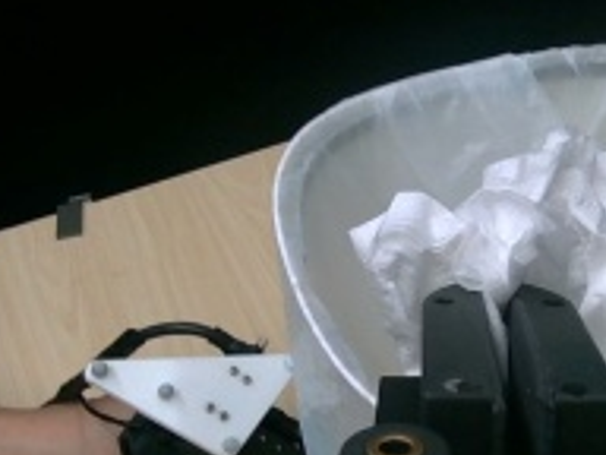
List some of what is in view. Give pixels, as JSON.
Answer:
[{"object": "crumpled white paper", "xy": [576, 219]}]

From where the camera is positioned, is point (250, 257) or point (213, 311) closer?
point (213, 311)

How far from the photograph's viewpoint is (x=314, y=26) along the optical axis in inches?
53.87

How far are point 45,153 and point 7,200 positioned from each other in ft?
0.409

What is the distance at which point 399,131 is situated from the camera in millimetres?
293

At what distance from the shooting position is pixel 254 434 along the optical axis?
37.0 centimetres

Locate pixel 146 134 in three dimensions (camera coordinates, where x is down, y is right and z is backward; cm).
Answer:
(-17.5, -29.0, -140.5)

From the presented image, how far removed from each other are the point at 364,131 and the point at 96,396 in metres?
0.217

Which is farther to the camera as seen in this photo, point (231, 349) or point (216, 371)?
point (231, 349)

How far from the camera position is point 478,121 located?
0.973 ft

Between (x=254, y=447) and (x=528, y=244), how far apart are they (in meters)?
0.294

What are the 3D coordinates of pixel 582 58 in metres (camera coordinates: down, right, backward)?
(-0.076, 0.125, -0.298)

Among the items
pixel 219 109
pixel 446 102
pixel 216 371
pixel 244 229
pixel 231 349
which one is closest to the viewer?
pixel 446 102

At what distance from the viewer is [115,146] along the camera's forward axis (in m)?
1.397

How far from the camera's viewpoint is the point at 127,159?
56.12 inches

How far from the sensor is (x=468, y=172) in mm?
302

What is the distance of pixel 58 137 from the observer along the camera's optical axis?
134.6cm

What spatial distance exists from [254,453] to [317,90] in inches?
45.82
